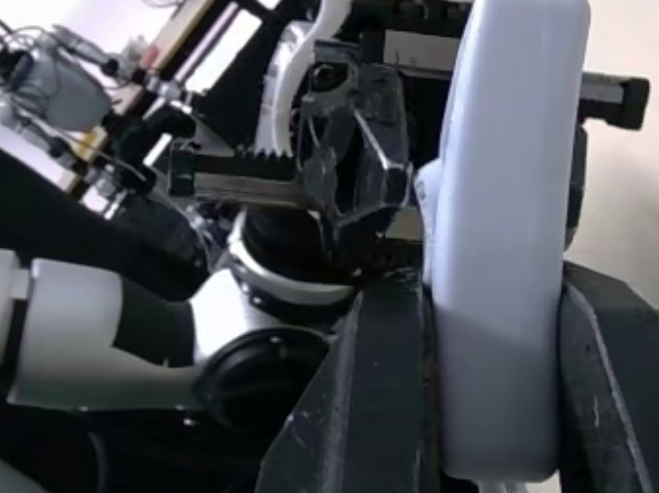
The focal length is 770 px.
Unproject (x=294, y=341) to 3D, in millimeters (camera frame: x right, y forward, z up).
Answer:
(-14, 338, -41)

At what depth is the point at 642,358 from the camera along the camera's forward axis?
67mm

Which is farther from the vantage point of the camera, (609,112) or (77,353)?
(77,353)

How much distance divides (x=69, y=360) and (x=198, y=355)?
53 mm

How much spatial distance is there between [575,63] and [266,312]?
267 mm

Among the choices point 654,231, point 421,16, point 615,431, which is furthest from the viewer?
point 654,231

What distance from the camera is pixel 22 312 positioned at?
325 millimetres

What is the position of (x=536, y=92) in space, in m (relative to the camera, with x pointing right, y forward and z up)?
(0.023, 0.083, 0.017)

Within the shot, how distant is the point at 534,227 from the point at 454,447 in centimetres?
2.4

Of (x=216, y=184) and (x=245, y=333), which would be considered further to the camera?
(x=245, y=333)

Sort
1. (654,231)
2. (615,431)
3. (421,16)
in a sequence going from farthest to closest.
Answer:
1. (654,231)
2. (421,16)
3. (615,431)

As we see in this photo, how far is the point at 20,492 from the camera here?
1.034 feet

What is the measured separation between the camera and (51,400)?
1.095 feet

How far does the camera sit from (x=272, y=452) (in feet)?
0.218

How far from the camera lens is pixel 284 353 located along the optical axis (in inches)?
13.22

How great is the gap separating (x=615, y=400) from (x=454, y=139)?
0.033 meters

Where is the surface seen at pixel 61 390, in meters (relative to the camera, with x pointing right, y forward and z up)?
(-0.110, 0.332, -0.059)

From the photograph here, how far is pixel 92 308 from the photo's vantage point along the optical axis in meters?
0.336

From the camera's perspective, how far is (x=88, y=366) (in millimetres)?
332

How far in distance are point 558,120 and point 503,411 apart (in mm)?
32

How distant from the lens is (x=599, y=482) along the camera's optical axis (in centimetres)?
6.6

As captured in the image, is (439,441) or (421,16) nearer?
(439,441)
